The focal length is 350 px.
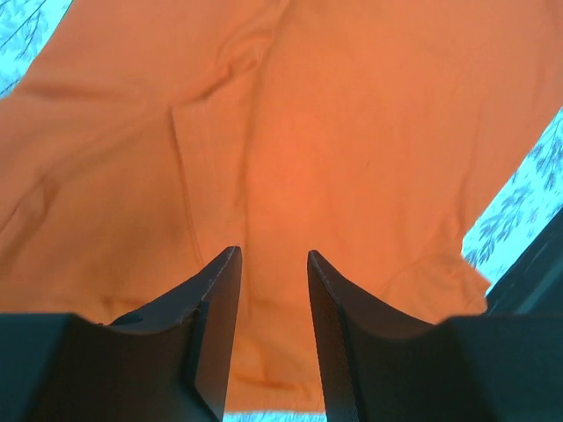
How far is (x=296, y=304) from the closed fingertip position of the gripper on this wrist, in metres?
0.14

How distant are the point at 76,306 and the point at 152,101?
0.454 feet

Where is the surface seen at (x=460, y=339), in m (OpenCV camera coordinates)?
(0.018, 0.012, 0.033)

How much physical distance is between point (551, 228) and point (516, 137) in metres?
0.11

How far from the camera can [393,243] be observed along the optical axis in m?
0.29

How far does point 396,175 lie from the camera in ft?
0.90

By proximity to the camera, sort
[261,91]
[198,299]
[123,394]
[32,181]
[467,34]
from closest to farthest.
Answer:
[123,394]
[198,299]
[32,181]
[261,91]
[467,34]

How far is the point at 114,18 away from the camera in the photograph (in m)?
0.20

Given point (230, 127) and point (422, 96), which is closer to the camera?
point (230, 127)

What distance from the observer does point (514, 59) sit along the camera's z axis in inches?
10.92

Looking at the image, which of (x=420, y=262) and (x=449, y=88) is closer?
(x=449, y=88)

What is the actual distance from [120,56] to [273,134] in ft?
0.34

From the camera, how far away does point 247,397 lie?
0.28 metres

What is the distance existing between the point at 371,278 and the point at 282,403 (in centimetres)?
13.3

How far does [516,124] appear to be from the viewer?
29.4 cm

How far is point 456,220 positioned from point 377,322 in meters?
0.27

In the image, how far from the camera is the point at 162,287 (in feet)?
0.78

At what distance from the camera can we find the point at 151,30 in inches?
7.98

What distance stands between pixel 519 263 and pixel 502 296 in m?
0.04

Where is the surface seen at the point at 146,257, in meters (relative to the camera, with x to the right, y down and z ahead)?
(-0.085, 0.028, 0.228)

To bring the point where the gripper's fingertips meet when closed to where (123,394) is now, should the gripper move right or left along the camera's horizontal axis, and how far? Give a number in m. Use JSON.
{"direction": "left", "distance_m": 0.019}

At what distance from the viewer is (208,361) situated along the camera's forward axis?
83 millimetres

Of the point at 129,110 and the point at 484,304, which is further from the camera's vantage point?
the point at 484,304

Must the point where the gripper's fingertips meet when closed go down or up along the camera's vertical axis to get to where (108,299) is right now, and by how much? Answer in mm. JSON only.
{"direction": "down", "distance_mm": 38}

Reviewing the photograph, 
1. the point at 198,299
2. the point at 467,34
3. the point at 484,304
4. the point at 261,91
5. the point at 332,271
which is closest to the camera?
the point at 198,299

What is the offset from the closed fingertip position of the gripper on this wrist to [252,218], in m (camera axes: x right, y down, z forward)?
(-0.014, -0.015, 0.098)

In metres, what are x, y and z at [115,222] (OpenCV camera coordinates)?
(-0.100, 0.005, 0.216)
